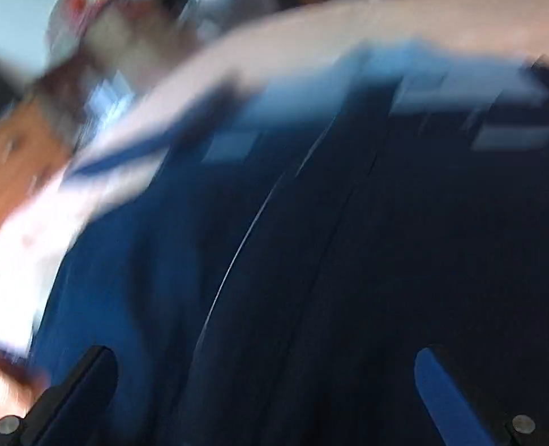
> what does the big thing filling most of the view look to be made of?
it looks like some kind of fabric, though the blur makes it hard to be sure.
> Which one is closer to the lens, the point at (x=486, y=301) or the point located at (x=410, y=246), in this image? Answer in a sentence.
It looks like the point at (x=486, y=301) is nearer.
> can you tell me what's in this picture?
it's a blurry close view of a large dark blue, cloth-like item spread over a pale surface, with gripper fingers at the bottom corners and some indistinct clutter at the upper left.
